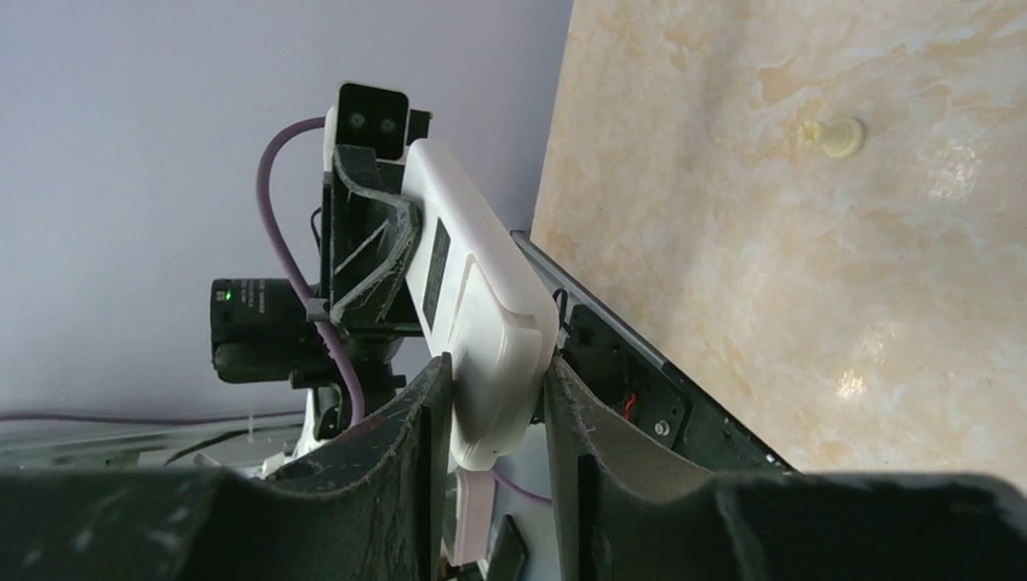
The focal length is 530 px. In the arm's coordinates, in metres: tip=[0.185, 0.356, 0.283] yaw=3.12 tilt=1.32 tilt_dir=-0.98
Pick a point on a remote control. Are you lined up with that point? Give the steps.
Remote control: at (472, 304)
Going straight down, the gripper lands at: (994, 349)
Gap right in the image ≈ 0.003 m
Gap up in the image ≈ 0.017 m
Image right, in the arm's axes = (cos(yaw), sin(yaw)) = (cos(3.12), sin(3.12)) = (-1.000, 0.022)
Image up, in the arm's axes = (-sin(yaw), cos(yaw)) = (-0.022, -1.000)
Move = gap right × image right + gap up × image up = 0.003 × (-1.000, 0.022) + 0.017 × (-0.022, -1.000) = (-0.003, -0.017) m
Goal = tip + move = (0.185, 0.356) + (-0.003, -0.017) = (0.182, 0.339) m
Distance to move = √((-0.003)² + (-0.017)²) = 0.017 m
Lined up (within 0.02 m)? 0.017 < 0.02, so yes
